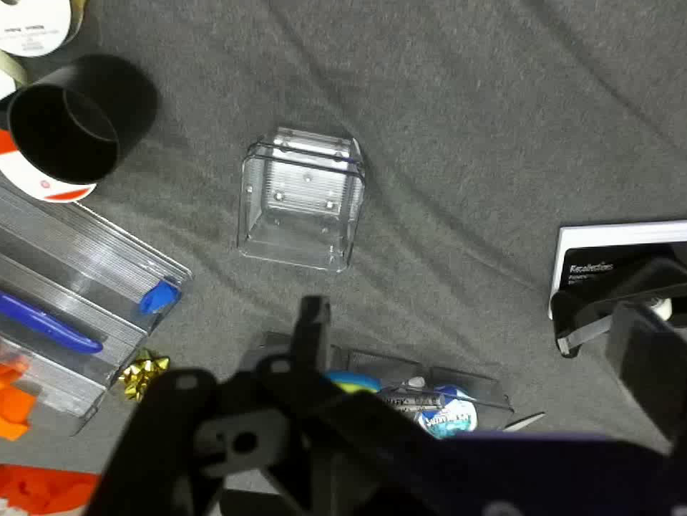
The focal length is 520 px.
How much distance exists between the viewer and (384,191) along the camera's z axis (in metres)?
0.541

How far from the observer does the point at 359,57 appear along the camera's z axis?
0.465 m

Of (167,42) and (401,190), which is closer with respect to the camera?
(167,42)

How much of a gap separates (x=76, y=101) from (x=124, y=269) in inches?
7.99

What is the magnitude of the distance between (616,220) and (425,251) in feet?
0.673

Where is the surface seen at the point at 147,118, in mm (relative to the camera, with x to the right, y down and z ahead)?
(-176, -126, 487)

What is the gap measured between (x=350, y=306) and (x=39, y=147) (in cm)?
35.0

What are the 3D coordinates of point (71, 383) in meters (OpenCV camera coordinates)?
(-0.317, 0.147, 0.636)

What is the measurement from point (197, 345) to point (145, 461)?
62.8 centimetres

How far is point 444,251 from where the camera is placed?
57.9cm

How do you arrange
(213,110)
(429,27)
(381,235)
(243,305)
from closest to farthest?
(429,27), (213,110), (381,235), (243,305)

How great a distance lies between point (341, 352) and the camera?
683mm

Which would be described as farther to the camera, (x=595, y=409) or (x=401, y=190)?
(x=595, y=409)

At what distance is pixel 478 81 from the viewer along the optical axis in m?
0.467

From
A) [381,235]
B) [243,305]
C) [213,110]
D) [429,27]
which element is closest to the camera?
[429,27]

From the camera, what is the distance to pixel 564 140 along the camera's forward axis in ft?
1.619

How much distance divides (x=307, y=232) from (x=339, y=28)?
20.0 cm

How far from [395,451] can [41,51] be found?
0.526 metres

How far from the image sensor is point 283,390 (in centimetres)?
10.8

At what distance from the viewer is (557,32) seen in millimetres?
439

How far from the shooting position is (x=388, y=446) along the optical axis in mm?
84

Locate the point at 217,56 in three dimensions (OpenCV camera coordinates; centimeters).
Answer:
(-11.1, -17.9, 47.7)

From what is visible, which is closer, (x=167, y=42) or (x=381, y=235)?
(x=167, y=42)
